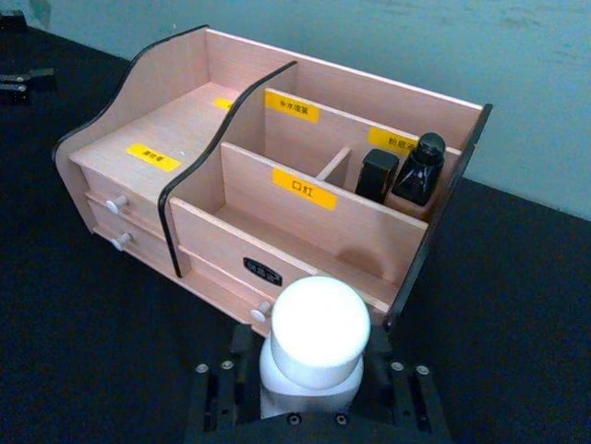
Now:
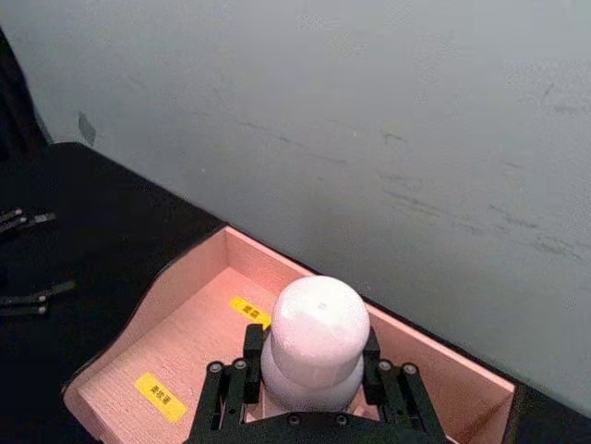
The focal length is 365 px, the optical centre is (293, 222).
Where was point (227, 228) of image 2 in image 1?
[207, 29]
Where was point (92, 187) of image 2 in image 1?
[54, 60]
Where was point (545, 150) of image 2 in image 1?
out of view
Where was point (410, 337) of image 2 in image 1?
[389, 86]
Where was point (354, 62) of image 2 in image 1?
out of view
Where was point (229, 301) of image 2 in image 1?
[213, 102]
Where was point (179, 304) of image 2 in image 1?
[163, 103]
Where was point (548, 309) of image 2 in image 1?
[510, 95]
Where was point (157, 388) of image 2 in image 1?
[149, 152]
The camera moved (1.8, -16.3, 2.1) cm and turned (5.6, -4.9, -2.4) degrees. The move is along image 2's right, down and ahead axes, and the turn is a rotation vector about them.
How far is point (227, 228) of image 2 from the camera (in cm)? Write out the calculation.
In image 1: (207, 29)
Lens distortion: small
With the camera's turn undone = (207, 29) rotated by (-5.6, 4.9, 2.4) degrees = (249, 72)
Disparity in y = 72 - 228 = -156 px
Pixels from centre = 72 - 222 = -150 px
Depth = (focal length * move down - pixels from centre * move ahead) / disparity = (365 * (-16.3) - (-150) * 2.1) / (-156) = (-5949.5 - (-315)) / (-156) = -5634.5 / (-156) = 36.1 cm
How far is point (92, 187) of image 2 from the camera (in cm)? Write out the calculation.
In image 1: (54, 60)
Lens distortion: small
With the camera's turn undone = (54, 60) rotated by (-5.6, 4.9, 2.4) degrees = (110, 99)
Disparity in y = 99 - 187 = -88 px
Pixels from centre = 99 - 222 = -123 px
Depth = (focal length * move down - pixels from centre * move ahead) / disparity = (365 * (-16.3) - (-123) * 2.1) / (-88) = (-5949.5 - (-258.3)) / (-88) = -5691.2 / (-88) = 64.7 cm
